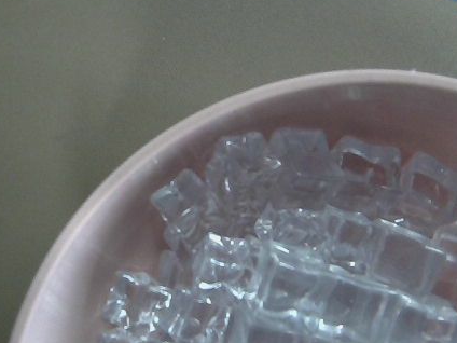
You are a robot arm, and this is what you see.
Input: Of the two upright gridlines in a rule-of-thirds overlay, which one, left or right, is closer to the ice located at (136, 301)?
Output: left
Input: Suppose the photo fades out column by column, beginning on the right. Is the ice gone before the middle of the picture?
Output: no
